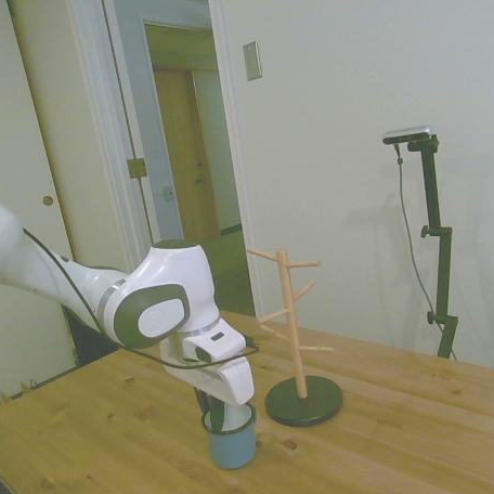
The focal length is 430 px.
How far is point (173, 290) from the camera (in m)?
0.59
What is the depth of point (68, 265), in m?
0.60
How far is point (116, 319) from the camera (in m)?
0.55
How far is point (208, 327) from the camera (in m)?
0.65
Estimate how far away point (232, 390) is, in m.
0.63
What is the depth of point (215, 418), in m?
0.72
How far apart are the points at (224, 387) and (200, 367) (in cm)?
5.8
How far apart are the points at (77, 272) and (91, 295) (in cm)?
4.0
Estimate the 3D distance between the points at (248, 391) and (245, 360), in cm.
4.8
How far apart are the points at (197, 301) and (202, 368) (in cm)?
12.6
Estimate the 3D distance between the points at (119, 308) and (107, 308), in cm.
2.5
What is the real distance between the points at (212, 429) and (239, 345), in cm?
19.8
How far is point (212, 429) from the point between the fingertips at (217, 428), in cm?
1.3
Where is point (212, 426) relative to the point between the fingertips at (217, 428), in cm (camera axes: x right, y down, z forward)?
-0.5, -1.0, -1.6
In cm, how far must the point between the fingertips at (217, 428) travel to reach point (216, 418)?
3.8
